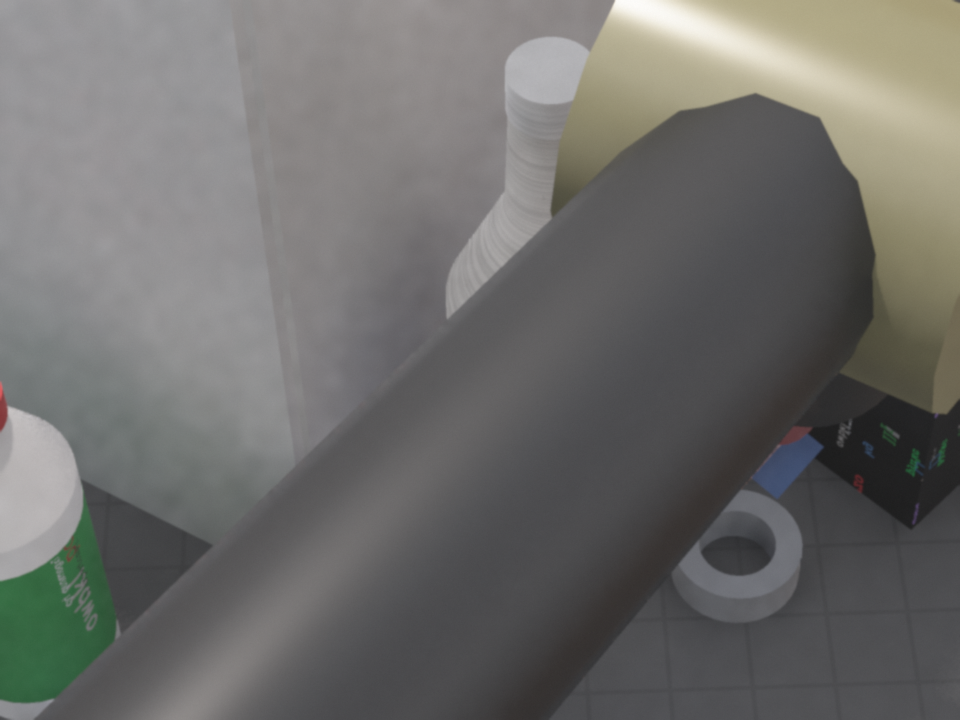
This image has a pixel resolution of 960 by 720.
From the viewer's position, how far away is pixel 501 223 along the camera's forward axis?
2.824 feet

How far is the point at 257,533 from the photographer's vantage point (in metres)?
0.501

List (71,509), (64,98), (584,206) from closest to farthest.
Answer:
(584,206), (64,98), (71,509)

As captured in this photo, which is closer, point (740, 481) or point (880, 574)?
point (740, 481)

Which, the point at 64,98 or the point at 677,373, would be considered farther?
the point at 64,98

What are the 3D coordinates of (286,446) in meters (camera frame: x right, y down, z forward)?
(-0.074, 0.033, 0.961)

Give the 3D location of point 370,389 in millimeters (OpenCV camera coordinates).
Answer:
(-44, 12, 996)

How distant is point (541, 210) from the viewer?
0.841 metres

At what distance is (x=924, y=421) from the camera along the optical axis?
99.8 centimetres

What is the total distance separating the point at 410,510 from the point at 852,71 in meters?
0.175

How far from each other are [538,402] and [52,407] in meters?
0.555

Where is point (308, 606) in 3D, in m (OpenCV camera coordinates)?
(-0.033, 0.047, 0.480)

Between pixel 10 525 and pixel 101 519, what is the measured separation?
16.0 cm

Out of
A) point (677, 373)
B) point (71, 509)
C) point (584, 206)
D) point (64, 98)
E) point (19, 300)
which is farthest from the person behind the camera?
point (19, 300)

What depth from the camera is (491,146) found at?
1.007 meters

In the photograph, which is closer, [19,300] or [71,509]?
[71,509]

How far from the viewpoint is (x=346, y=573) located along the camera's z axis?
0.487 meters

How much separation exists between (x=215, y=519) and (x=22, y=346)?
0.107 meters

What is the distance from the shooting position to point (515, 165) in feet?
2.732

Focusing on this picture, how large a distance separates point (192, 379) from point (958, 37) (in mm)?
430

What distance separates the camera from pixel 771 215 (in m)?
0.577

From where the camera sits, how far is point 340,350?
95.2 cm
